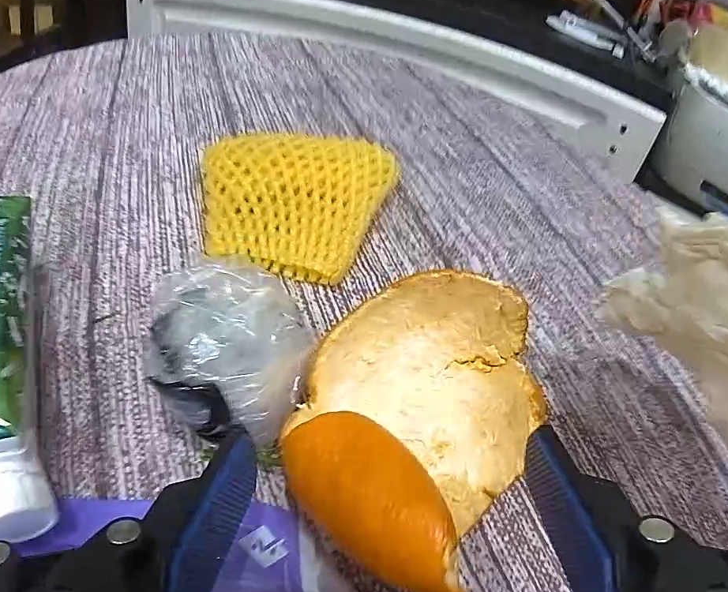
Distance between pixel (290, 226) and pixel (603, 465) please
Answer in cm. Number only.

17.2

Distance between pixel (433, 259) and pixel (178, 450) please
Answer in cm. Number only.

14.9

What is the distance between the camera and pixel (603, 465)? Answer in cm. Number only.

17.4

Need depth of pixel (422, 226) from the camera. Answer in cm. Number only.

25.5

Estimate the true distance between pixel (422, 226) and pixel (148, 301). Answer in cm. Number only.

14.4

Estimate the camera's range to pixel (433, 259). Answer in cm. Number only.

23.9

